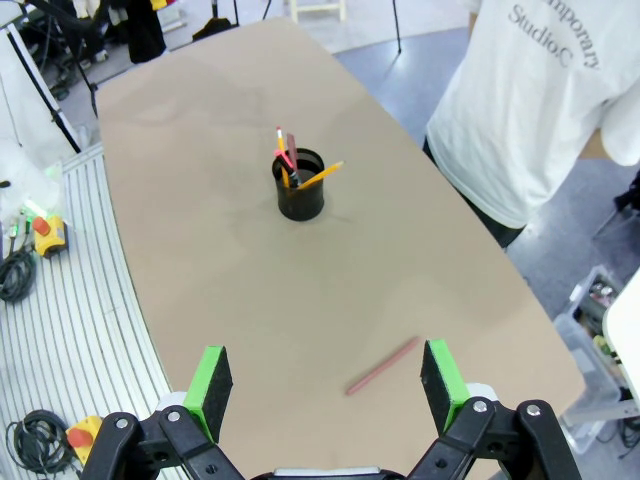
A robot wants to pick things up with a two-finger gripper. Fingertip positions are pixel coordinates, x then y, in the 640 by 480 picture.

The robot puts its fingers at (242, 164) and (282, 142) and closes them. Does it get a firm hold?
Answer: No

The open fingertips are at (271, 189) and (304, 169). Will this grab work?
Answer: Yes

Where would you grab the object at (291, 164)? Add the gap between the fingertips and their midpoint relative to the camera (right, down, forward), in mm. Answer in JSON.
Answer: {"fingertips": [[274, 193], [304, 170]], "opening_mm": 63, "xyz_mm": [-48, -108, 568]}

